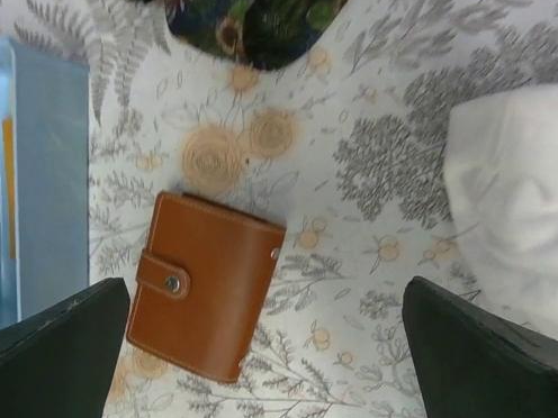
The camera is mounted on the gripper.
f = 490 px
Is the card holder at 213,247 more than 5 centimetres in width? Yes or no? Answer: yes
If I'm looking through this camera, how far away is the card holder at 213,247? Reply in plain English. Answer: The depth of the card holder at 213,247 is 28.9 centimetres.
